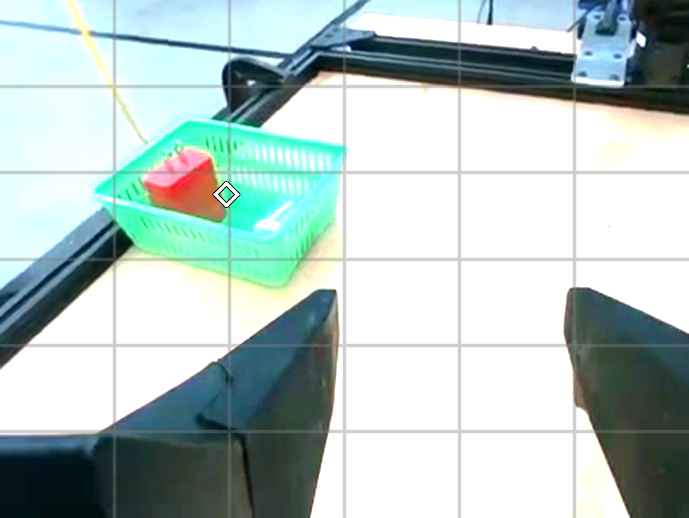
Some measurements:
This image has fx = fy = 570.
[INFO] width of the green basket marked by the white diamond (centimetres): 15.9
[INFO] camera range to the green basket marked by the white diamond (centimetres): 47.4
